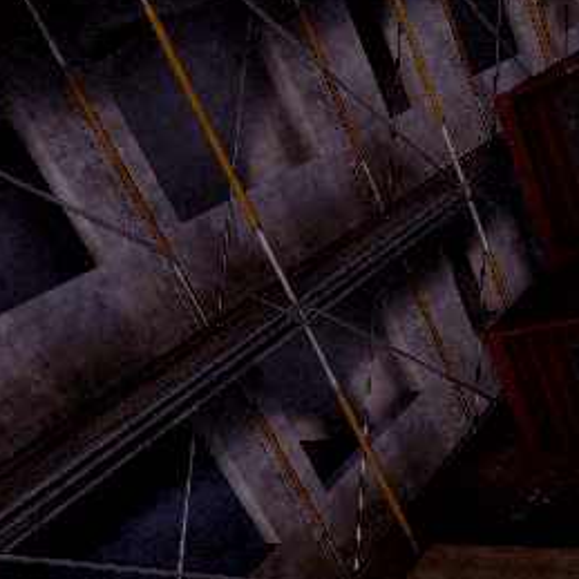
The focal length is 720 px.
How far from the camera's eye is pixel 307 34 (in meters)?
11.2

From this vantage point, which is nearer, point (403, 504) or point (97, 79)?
point (97, 79)

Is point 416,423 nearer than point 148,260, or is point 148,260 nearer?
point 148,260

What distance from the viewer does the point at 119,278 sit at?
27.9 ft

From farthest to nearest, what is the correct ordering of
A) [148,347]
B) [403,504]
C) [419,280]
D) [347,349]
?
[347,349] → [419,280] → [403,504] → [148,347]

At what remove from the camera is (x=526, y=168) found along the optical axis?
11.1 meters

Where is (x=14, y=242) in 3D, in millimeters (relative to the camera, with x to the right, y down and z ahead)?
(-5476, -730, 16435)

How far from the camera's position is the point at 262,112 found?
39.8 feet

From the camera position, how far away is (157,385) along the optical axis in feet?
23.7

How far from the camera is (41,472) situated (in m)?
6.16

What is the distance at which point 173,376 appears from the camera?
24.0ft

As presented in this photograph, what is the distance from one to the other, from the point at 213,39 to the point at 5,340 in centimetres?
645

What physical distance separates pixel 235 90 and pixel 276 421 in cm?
548

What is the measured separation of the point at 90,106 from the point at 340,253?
3.31 meters

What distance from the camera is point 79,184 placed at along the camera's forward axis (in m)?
8.46

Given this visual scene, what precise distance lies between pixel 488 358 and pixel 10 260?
32.7ft

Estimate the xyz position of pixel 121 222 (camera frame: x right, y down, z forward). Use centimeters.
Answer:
(-177, -63, 869)

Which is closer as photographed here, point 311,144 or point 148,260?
point 148,260

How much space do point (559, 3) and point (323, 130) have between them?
40.1 feet

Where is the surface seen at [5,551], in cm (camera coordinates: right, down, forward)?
(-203, 192, 528)

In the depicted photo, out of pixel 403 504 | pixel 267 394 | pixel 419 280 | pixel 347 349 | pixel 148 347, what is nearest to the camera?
pixel 148 347

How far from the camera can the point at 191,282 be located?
29.9 feet

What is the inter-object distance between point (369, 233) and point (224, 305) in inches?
92.8
